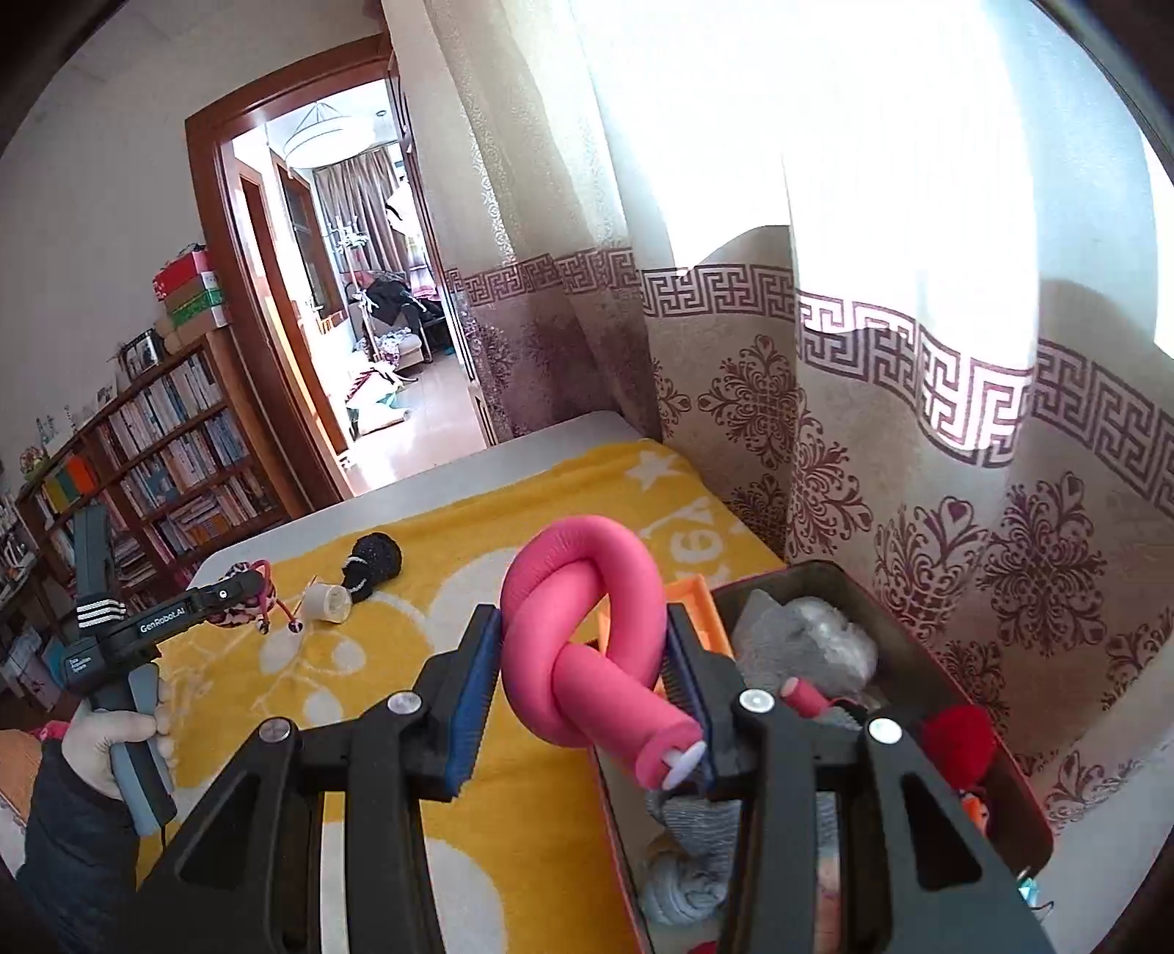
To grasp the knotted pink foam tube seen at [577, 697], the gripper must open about 0.039 m.
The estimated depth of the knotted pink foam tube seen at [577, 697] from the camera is 0.088 m.
